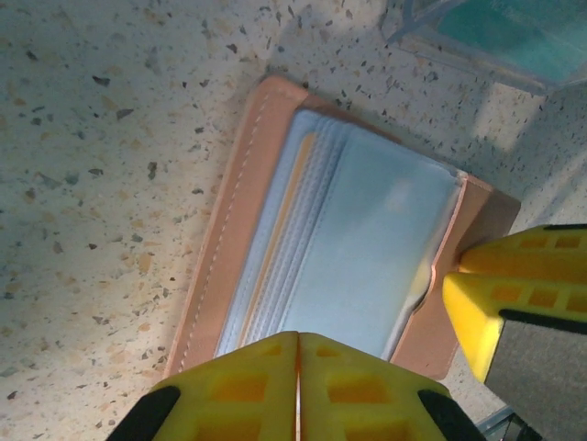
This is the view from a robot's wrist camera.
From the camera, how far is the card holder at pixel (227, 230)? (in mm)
approximately 103 mm

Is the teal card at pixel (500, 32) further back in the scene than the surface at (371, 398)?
yes

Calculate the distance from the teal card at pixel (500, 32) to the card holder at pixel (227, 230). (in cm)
approximately 11.2 cm

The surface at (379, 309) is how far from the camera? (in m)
approximately 0.142 m

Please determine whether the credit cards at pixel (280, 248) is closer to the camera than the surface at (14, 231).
no

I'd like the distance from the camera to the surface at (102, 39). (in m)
approximately 0.073 m

